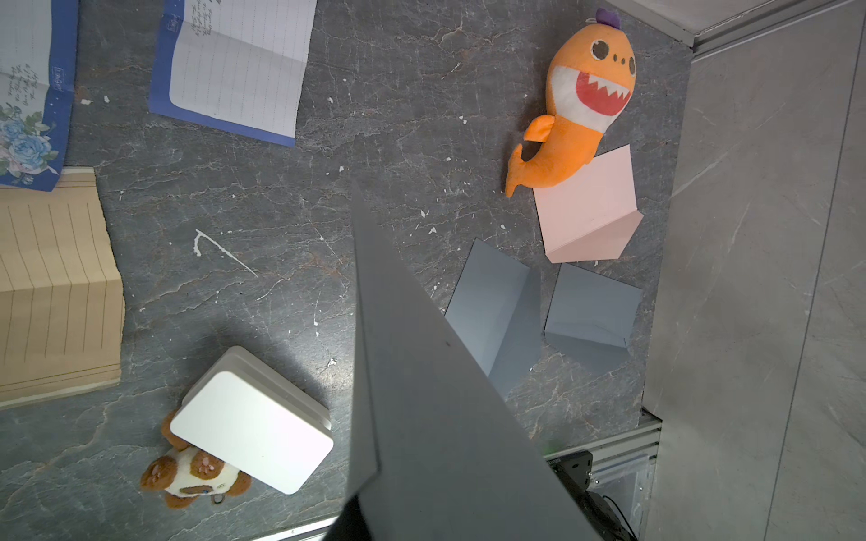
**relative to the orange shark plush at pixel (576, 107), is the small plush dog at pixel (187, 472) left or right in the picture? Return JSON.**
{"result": "left"}

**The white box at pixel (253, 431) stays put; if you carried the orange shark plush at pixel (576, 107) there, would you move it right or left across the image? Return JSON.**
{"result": "left"}

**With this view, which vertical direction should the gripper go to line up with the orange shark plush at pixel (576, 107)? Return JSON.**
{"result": "up"}

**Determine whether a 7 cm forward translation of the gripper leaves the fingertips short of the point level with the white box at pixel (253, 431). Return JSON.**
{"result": true}

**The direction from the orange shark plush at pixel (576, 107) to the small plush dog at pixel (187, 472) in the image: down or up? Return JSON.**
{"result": "down"}

